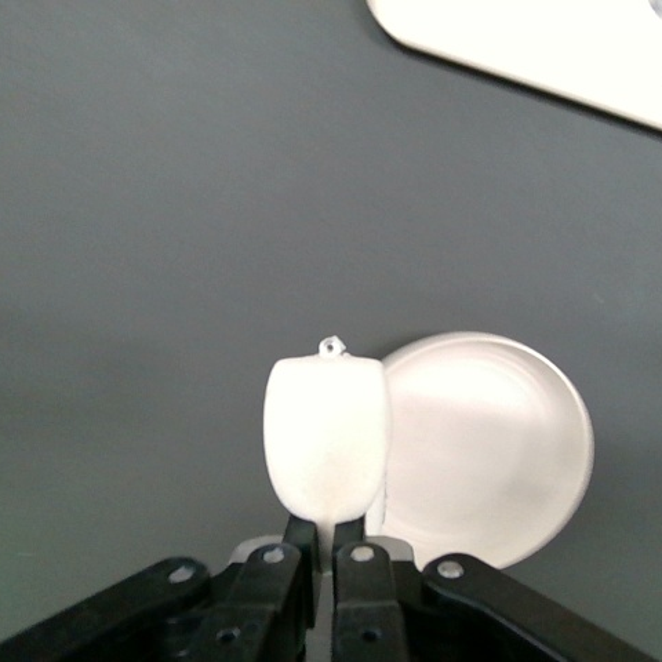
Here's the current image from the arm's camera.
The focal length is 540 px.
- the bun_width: 3.3 cm
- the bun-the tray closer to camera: the bun
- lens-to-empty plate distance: 42.2 cm
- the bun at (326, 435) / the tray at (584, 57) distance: 34.8 cm
